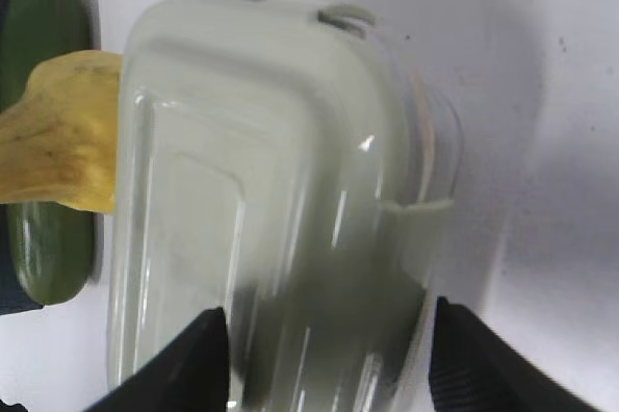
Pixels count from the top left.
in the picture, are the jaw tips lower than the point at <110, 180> Yes.
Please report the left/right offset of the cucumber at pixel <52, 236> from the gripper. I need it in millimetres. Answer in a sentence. Lining my fingers up with the cucumber at pixel <52, 236> takes a sideways move of 149 millimetres to the left.
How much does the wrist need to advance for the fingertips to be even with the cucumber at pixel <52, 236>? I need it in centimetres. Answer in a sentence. Looking down the gripper's axis, the fingertips are behind the cucumber at pixel <52, 236> by 16.0 centimetres.
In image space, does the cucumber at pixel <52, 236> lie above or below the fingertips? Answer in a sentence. The cucumber at pixel <52, 236> appears above the fingertips in the picture.
